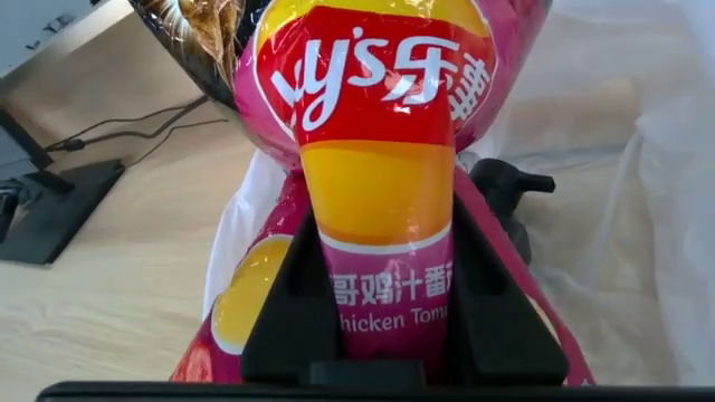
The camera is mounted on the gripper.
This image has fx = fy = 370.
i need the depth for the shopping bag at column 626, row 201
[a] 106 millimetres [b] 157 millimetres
[b]
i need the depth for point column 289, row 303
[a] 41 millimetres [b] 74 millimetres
[b]
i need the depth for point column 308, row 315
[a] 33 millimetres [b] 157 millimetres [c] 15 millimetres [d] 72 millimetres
[d]
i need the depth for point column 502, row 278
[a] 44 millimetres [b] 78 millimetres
[b]
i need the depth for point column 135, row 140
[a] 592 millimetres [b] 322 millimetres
[a]
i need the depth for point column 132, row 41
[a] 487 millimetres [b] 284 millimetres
[a]
